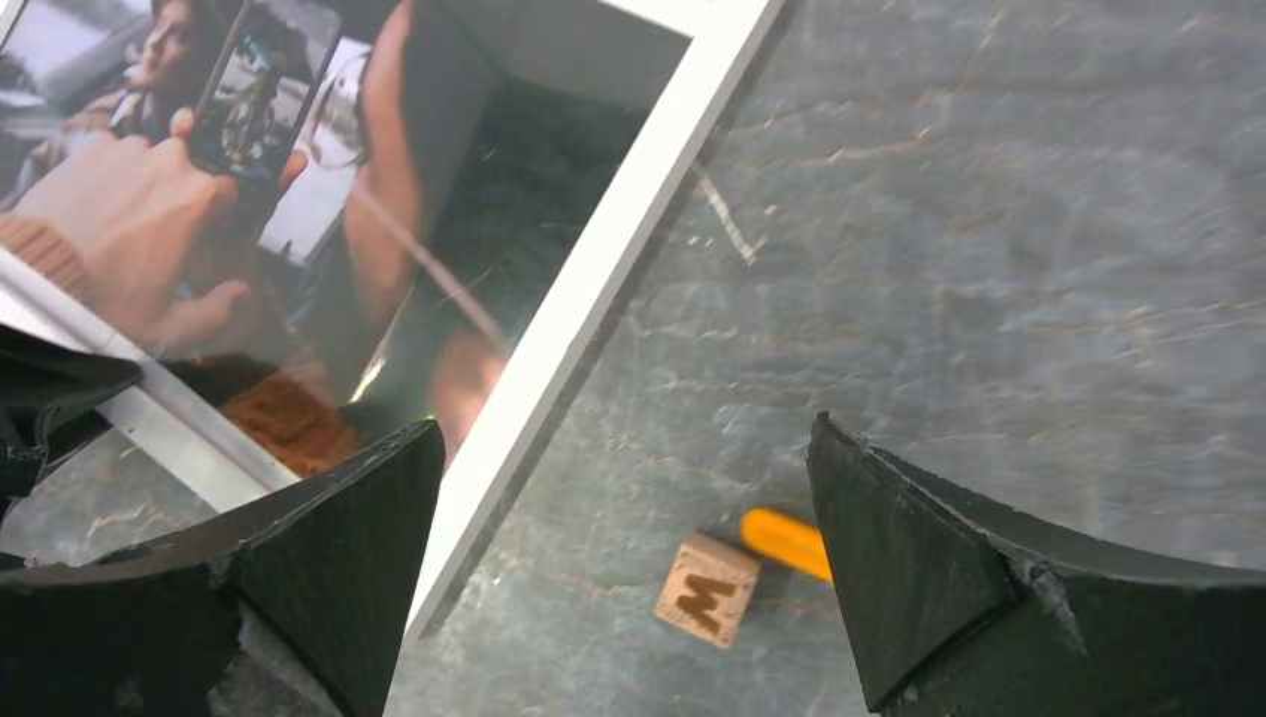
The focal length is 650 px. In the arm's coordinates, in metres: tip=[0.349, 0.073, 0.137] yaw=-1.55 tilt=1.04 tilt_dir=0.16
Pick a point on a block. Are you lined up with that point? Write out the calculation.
Block: at (709, 586)
Spot straight below the gripper: (697, 440)
Offset right in the picture ≈ 0.007 m
Offset up in the picture ≈ -0.053 m
Picture right, in the arm's axes = (cos(yaw), sin(yaw)) = (cos(-1.55), sin(-1.55)) = (0.021, -1.000)
Picture up, in the arm's axes = (-sin(yaw), cos(yaw)) = (1.000, 0.021)
Move = offset right · picture right + offset up · picture up = 0.007 · (0.021, -1.000) + (-0.053) · (1.000, 0.021) = (-0.053, -0.008) m
Goal = tip + move = (0.349, 0.073) + (-0.053, -0.008) = (0.296, 0.065) m
Distance to move = √((-0.053)² + (-0.008)²) = 0.054 m
Lined up (within 0.02 m)? 0.054 ≥ 0.02, so no
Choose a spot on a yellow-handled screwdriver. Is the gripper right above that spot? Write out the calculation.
Yellow-handled screwdriver: at (775, 537)
Spot straight below the gripper: (697, 440)
Offset right in the picture ≈ 0.031 m
Offset up in the picture ≈ -0.037 m
Picture right, in the arm's axes = (cos(yaw), sin(yaw)) = (cos(-1.55), sin(-1.55)) = (0.021, -1.000)
Picture up, in the arm's axes = (-sin(yaw), cos(yaw)) = (1.000, 0.021)
Move = offset right · picture right + offset up · picture up = 0.031 · (0.021, -1.000) + (-0.037) · (1.000, 0.021) = (-0.036, -0.032) m
Goal = tip + move = (0.349, 0.073) + (-0.036, -0.032) = (0.313, 0.041) m
Distance to move = √((-0.036)² + (-0.032)²) = 0.048 m
Lined up (within 0.02 m)? 0.048 ≥ 0.02, so no
